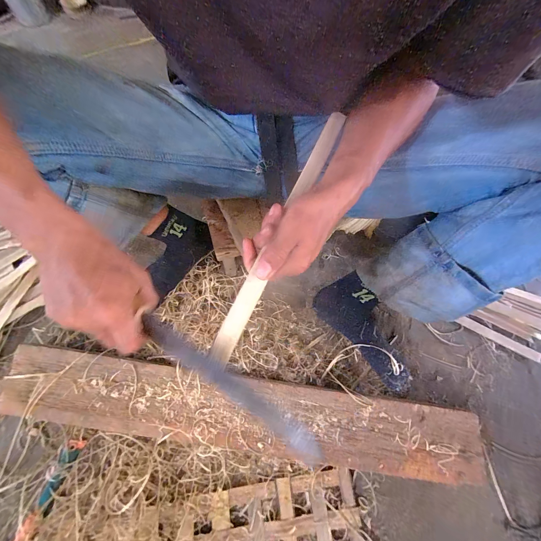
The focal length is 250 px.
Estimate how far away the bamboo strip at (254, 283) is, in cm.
27.0
